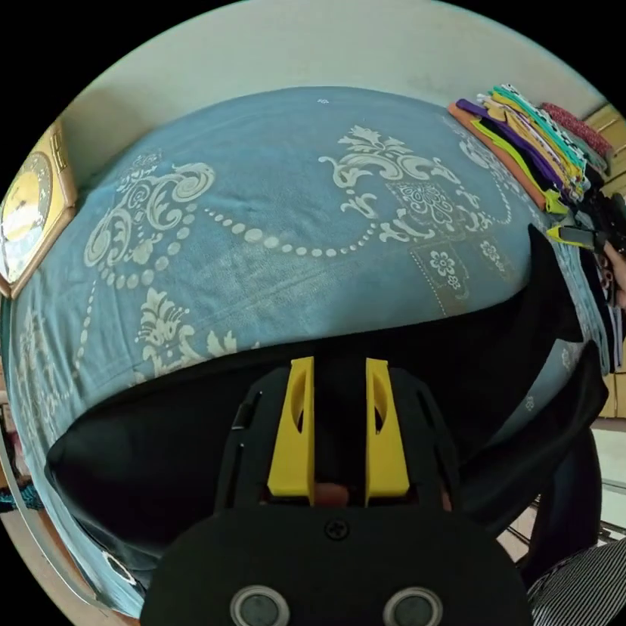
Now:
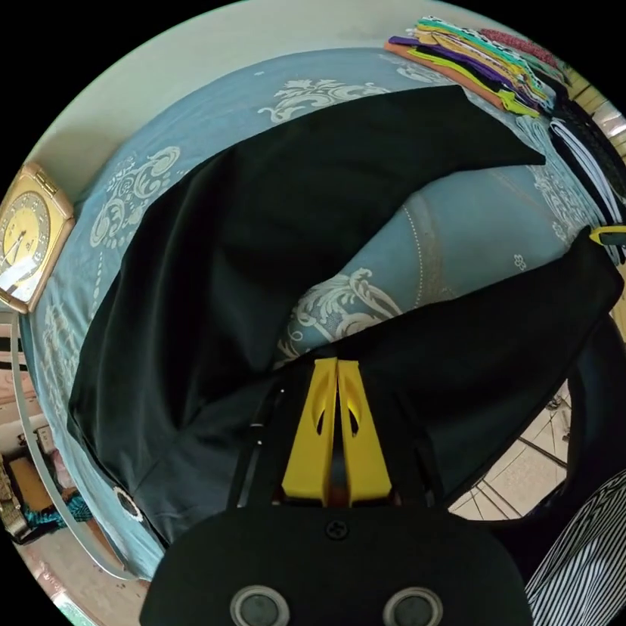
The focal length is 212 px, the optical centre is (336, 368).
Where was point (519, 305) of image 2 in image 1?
[519, 446]
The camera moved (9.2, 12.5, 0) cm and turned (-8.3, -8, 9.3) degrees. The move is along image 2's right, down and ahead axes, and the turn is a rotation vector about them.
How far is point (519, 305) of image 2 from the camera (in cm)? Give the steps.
Match in image 1: (519, 446)
Lens distortion: too large to triangulate
Depth ≈ 21.9 cm
